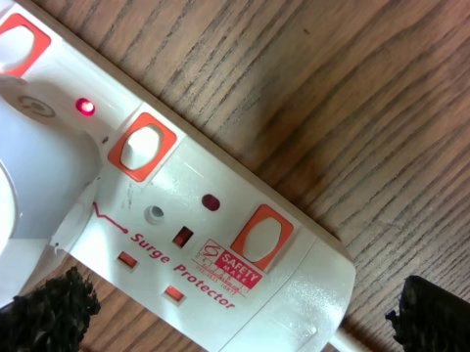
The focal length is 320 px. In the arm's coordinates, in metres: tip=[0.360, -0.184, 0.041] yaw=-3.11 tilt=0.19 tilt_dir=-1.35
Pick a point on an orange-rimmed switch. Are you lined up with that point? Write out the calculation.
Orange-rimmed switch: at (264, 235)
Going straight down, the gripper lands at: (250, 253)
Error right in the picture ≈ 0.005 m
Error up in the picture ≈ 0.006 m
Picture right, in the arm's axes = (cos(yaw), sin(yaw)) = (cos(-3.11), sin(-3.11)) = (-1.000, -0.032)
Picture up, in the arm's axes = (-sin(yaw), cos(yaw)) = (0.032, -1.000)
Move = error right × picture right + error up × picture up = 0.005 × (-1.000, -0.032) + 0.006 × (0.032, -1.000) = (-0.005, -0.006) m
Goal = tip + move = (0.360, -0.184) + (-0.005, -0.006) = (0.355, -0.190) m
Length of the move = √((-0.005)² + (-0.006)²) = 0.008 m
Lined up (within 0.02 m)? 0.008 < 0.02, so yes
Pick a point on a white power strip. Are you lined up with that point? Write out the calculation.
White power strip: at (195, 239)
Going straight down, the gripper lands at: (250, 253)
Error right in the picture ≈ -0.021 m
Error up in the picture ≈ 0.005 m
Picture right, in the arm's axes = (cos(yaw), sin(yaw)) = (cos(-3.11), sin(-3.11)) = (-1.000, -0.032)
Picture up, in the arm's axes = (-sin(yaw), cos(yaw)) = (0.032, -1.000)
Move = error right × picture right + error up × picture up = -0.021 × (-1.000, -0.032) + 0.005 × (0.032, -1.000) = (0.021, -0.004) m
Goal = tip + move = (0.360, -0.184) + (0.021, -0.004) = (0.381, -0.188) m
Length of the move = √(0.021² + (-0.004)²) = 0.021 m
Lined up (within 0.02 m)? 0.021 ≥ 0.02, so no
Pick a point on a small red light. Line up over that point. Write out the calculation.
Small red light: at (86, 108)
Going straight down, the gripper lands at: (250, 253)
Error right in the picture ≈ -0.057 m
Error up in the picture ≈ 0.052 m
Picture right, in the arm's axes = (cos(yaw), sin(yaw)) = (cos(-3.11), sin(-3.11)) = (-1.000, -0.032)
Picture up, in the arm's axes = (-sin(yaw), cos(yaw)) = (0.032, -1.000)
Move = error right × picture right + error up × picture up = -0.057 × (-1.000, -0.032) + 0.052 × (0.032, -1.000) = (0.059, -0.050) m
Goal = tip + move = (0.360, -0.184) + (0.059, -0.050) = (0.419, -0.234) m
Length of the move = √(0.059² + (-0.050)²) = 0.077 m
Already lined up (within 0.02 m)? 0.077 ≥ 0.02, so no
